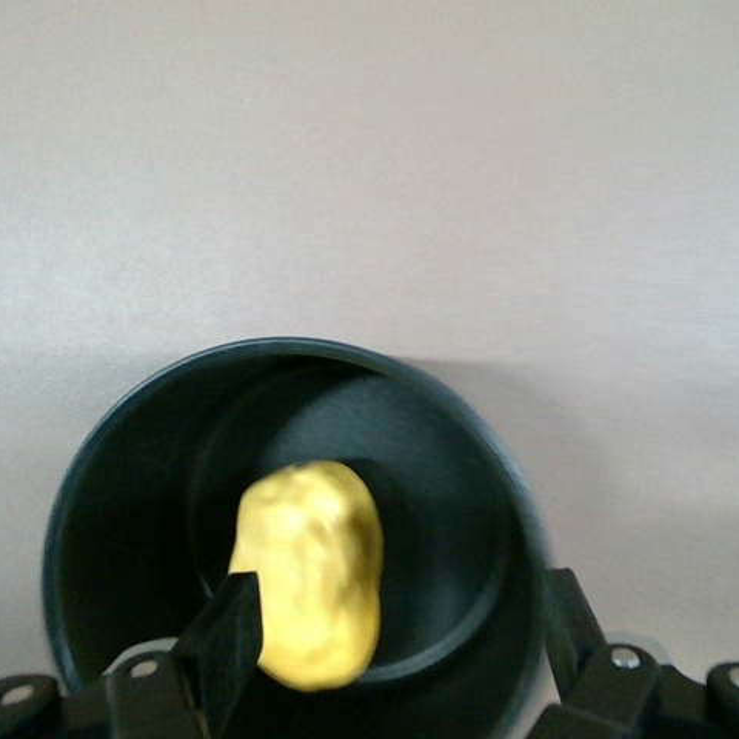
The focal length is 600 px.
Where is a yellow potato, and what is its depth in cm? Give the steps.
Location: (308, 531)
Opposite edges: (301, 688), (309, 464)
Size in pixels = √((309 - 301)² + (688 - 464)²) = 224 px
Actual size ≈ 9.0 cm
Distance = focal length × actual size / size in pixels = 600 × 9.0 / 224 = 24.1 cm
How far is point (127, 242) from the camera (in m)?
0.283
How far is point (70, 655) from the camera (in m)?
0.201
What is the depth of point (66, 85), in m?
0.283
